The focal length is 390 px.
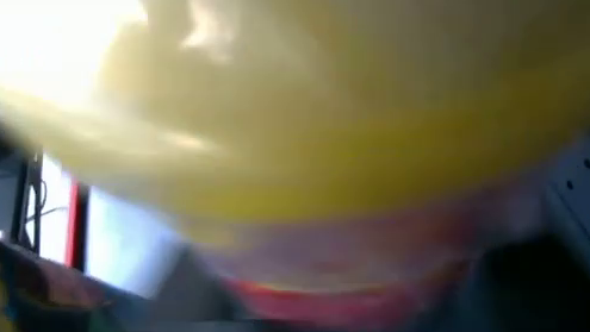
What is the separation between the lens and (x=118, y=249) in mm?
275

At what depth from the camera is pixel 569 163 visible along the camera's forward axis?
0.696ft

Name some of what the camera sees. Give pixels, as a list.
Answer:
- blurred yellow lid (364, 93)

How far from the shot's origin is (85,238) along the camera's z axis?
28.4cm

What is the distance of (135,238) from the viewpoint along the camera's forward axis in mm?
276

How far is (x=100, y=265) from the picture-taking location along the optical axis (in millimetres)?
272
